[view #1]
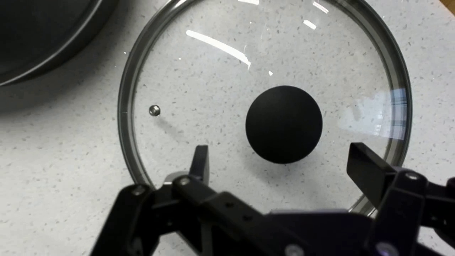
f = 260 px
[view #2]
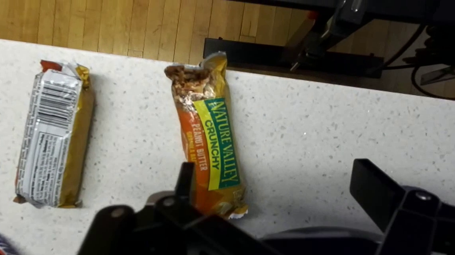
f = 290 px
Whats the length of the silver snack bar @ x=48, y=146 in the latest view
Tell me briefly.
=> close to 11.1 centimetres
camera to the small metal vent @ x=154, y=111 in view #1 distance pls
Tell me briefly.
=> Around 23.1 centimetres.
